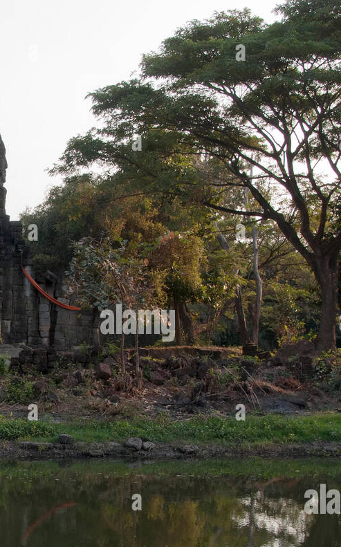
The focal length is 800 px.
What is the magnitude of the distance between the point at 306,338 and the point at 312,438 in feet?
41.8

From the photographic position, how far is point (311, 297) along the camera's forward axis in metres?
28.3

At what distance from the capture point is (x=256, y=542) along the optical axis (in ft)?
28.1

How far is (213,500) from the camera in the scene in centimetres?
1045

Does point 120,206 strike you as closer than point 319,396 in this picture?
No

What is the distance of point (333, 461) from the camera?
13440 millimetres

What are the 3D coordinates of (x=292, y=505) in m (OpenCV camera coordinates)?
(1.60, 3.02, 10.27)

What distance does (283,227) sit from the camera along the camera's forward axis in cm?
2246

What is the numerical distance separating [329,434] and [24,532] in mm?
7542

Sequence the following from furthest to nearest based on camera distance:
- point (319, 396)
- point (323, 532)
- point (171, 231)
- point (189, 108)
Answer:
point (171, 231), point (189, 108), point (319, 396), point (323, 532)

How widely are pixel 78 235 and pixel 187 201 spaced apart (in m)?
8.25

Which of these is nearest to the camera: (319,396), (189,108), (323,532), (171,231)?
(323,532)

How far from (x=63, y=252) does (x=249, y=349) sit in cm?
1025

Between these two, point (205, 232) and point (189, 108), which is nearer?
point (189, 108)

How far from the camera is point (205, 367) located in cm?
1819

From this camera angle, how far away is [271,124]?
2108 cm

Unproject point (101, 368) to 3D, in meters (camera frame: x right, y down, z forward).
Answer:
(-1.48, 2.02, 17.04)

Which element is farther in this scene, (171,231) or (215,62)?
(171,231)

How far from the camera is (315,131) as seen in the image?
21303mm

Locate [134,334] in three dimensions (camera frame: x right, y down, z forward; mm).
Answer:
(-1202, 2034, 26796)

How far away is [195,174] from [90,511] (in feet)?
45.0

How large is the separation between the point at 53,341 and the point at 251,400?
37.9 feet

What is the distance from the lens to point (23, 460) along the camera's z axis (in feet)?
41.0
